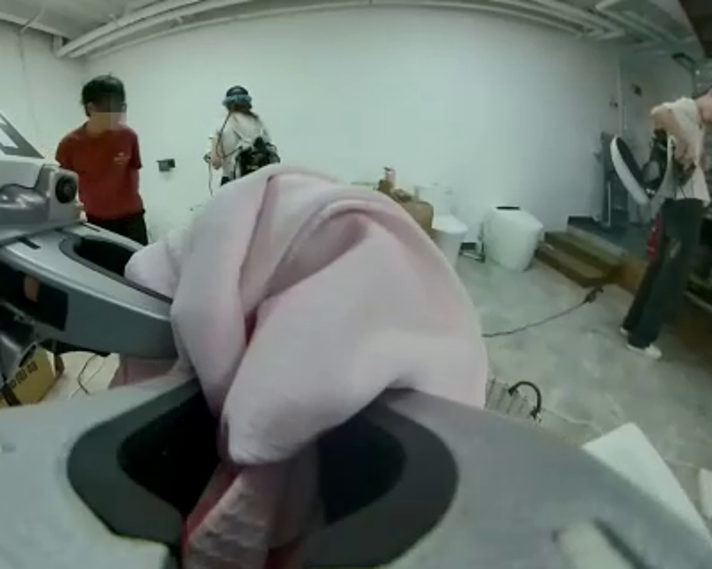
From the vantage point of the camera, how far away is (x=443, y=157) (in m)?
2.570

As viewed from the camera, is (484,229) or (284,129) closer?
(284,129)

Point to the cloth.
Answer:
(316, 304)

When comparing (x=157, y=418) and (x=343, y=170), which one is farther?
(x=343, y=170)

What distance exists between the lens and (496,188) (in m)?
2.785

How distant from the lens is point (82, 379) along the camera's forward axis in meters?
0.994

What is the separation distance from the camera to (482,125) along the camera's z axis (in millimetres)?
2481

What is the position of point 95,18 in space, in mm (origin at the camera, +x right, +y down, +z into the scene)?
(-2461, -2722, 1038)

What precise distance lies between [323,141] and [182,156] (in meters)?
1.496

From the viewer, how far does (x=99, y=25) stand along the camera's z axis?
116.5 cm

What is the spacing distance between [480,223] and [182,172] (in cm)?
325.5

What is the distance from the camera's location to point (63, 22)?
0.782 metres

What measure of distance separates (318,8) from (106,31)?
2085mm

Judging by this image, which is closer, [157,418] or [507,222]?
[157,418]

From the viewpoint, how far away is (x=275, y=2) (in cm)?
159.1

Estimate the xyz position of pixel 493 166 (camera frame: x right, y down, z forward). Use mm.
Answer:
(1491, -1145, 2680)

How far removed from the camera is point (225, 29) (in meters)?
1.667

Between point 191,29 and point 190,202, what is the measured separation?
1.883 meters
